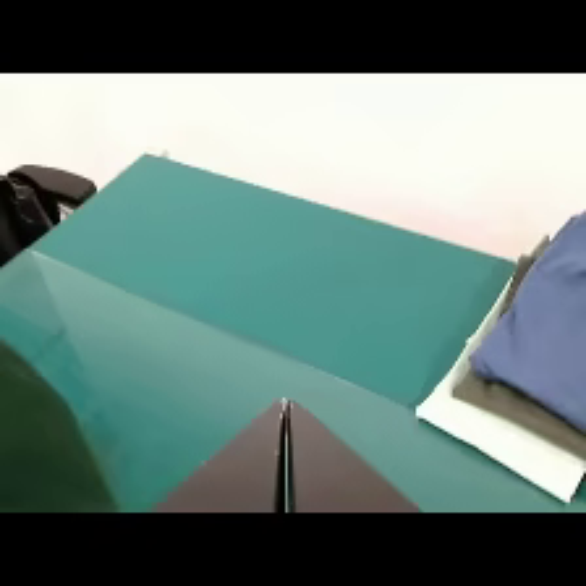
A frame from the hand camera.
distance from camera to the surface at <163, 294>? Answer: 909mm
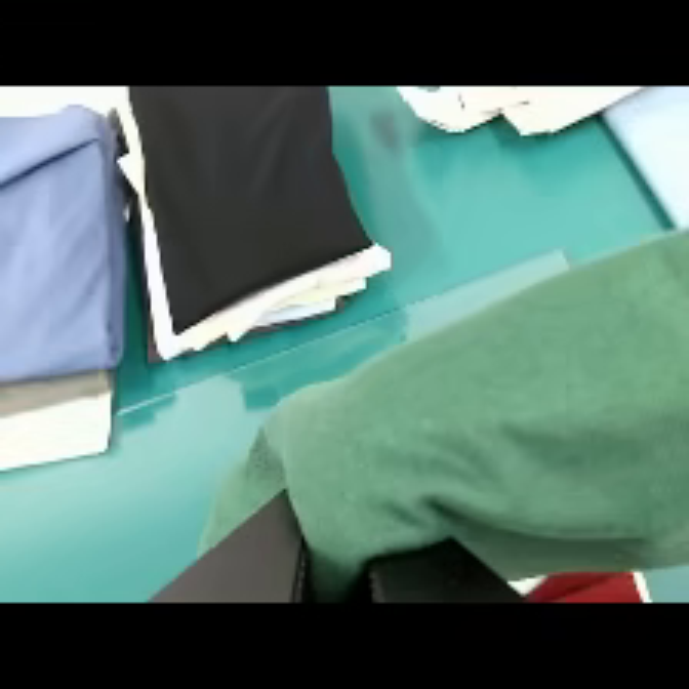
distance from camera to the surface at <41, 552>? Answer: 607mm
